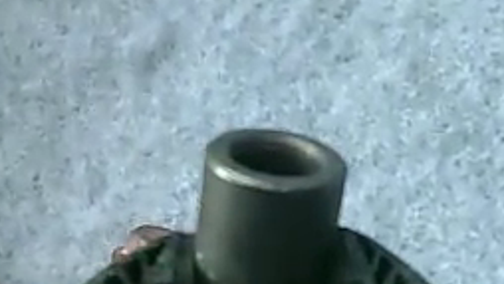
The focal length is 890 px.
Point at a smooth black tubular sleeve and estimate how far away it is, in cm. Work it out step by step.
Location: (266, 241)
Edges: (198, 271), (330, 282)
Size in pixels = sqrt((330 - 198)^2 + (282 - 271)^2) = 132 px
True size ≈ 1.7 cm
Depth = focal length * true size / size in pixels = 890 * 1.7 / 132 = 11.5 cm
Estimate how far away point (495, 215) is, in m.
0.192
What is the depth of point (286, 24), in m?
0.223
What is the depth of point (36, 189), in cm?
25.7
